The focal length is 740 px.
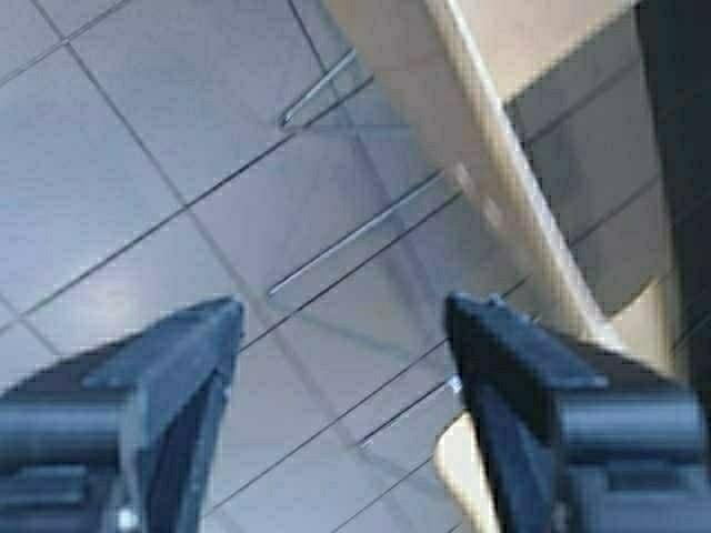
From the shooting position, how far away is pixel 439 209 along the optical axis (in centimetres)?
130.3

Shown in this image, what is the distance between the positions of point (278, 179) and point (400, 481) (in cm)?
67.9

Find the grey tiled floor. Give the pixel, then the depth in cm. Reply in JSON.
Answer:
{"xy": [111, 167], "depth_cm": 103.3}

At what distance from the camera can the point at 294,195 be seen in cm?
117.8

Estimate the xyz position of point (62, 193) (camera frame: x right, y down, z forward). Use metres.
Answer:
(-0.406, -0.128, 1.020)

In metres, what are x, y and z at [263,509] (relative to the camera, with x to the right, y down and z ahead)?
(-0.176, 0.420, 1.392)

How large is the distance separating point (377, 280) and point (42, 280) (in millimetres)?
550

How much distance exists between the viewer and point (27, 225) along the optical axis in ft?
3.34

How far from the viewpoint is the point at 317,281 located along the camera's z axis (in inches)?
50.11

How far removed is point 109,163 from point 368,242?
44.8cm

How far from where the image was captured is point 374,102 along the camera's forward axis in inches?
45.76

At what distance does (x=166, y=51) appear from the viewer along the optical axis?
3.273 feet

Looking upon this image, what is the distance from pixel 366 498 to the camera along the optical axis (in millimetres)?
1472

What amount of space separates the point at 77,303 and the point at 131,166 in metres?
0.22

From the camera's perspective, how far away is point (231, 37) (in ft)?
3.37

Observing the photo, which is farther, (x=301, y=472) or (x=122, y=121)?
(x=301, y=472)
